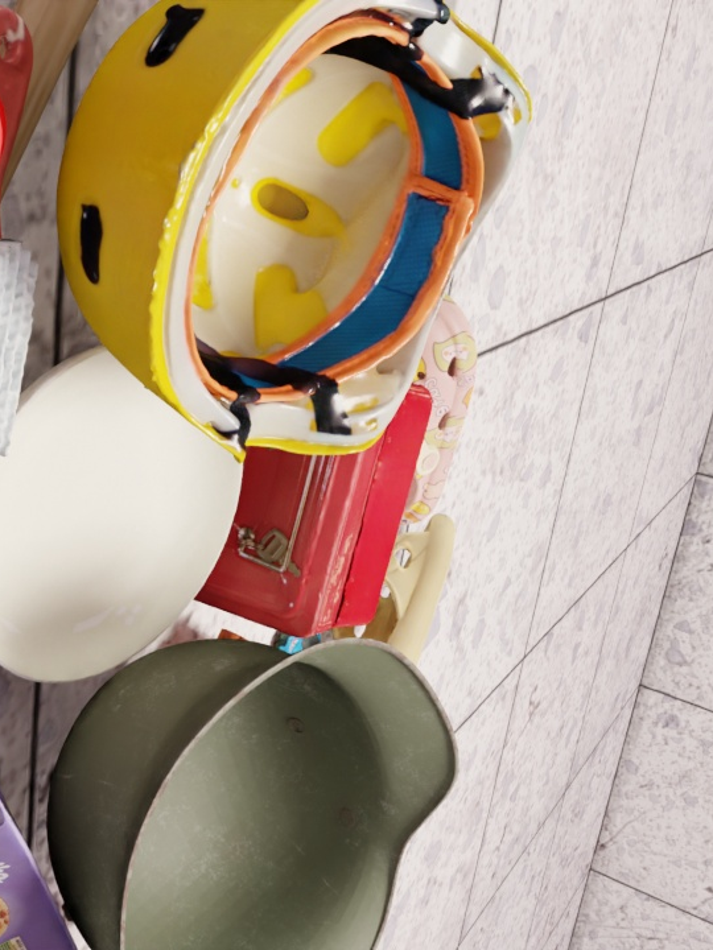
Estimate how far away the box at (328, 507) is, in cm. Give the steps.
Edge pixels: (414, 385), (329, 630)
Real span ≈ 15.6 cm
Apparent span = √((414 − 329)² + (630 − 385)²) = 259 px
Focal length ≈ 1210 px
Distance = focal length × real span ÷ apparent span = 1210 × 15.6 ÷ 259 = 72.9 cm
